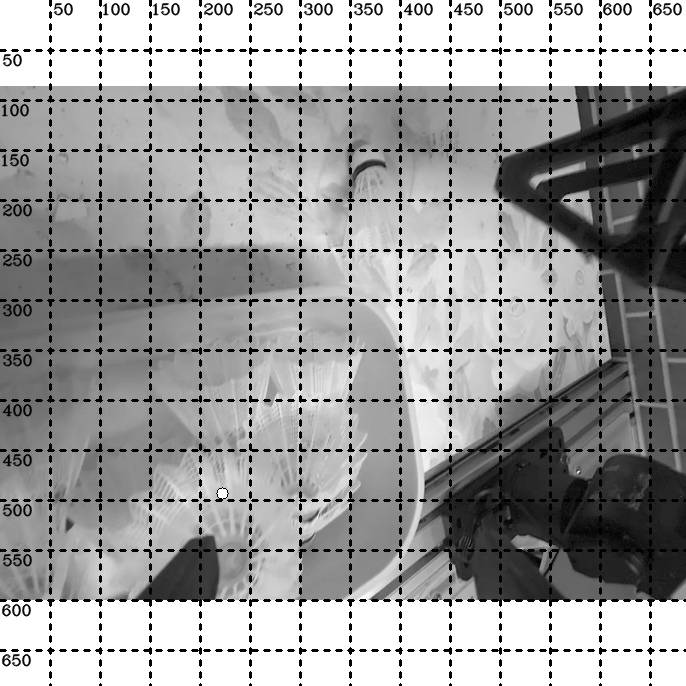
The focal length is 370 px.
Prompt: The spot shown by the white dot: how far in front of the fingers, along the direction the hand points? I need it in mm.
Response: 59 mm.

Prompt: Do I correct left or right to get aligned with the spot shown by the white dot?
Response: Left.

